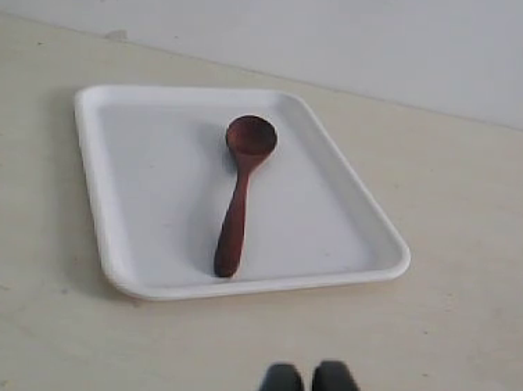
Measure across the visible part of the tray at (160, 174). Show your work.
Real size ≈ 19.4 cm
Edge pixels: (91, 196), (353, 174)
Apparent size = √((353 − 91)² + (196 − 174)²) = 263 px
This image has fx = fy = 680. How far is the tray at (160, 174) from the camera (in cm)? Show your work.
Depth = focal length × real size / apparent size = 680 × 19.4 / 263 = 50.2 cm
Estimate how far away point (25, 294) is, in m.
0.370
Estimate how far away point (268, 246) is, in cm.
44.3
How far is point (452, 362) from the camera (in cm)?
39.1
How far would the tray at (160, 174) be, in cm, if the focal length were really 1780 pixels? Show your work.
Depth = focal length × real size / apparent size = 1780 × 19.4 / 263 = 131.3 cm
